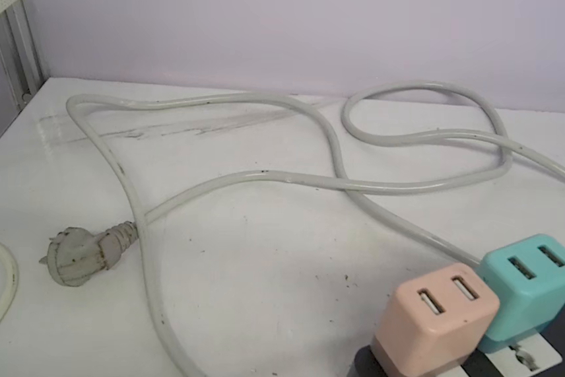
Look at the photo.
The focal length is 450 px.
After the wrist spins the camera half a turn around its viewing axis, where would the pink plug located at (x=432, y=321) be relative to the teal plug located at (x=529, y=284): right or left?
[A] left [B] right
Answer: [B]
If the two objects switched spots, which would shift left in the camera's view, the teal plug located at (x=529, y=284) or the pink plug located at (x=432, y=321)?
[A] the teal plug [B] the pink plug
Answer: [A]
